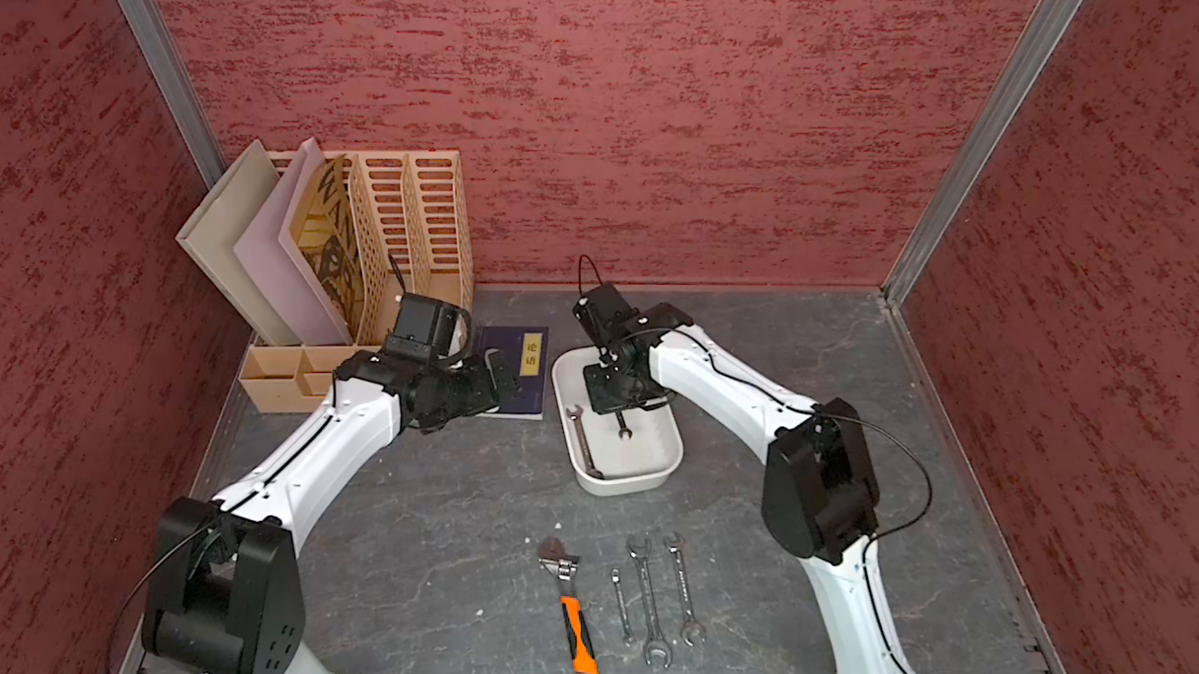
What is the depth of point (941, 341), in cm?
114.3
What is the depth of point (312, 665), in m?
0.592
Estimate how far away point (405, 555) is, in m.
0.907
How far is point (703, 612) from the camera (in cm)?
86.2
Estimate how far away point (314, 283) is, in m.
0.940
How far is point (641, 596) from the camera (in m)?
0.873
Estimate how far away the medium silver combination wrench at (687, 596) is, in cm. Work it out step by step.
True size ≈ 13.4 cm
Opposite edges: (678, 544), (696, 648)
Apparent size = sqrt((696 - 678)^2 + (648 - 544)^2) = 106 px
Focal length ≈ 650 px
Distance from the camera = focal length * true size / apparent size = 650 * 13.4 / 106 = 82.2 cm
